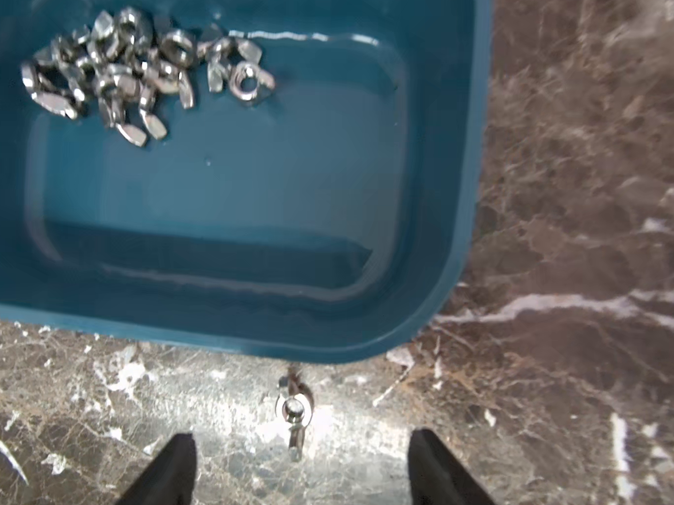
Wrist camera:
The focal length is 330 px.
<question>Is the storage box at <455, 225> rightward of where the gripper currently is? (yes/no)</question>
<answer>Yes</answer>
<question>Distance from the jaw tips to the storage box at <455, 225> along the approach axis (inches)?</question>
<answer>1.7 inches</answer>
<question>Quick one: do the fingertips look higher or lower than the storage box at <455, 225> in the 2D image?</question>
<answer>Lower</answer>
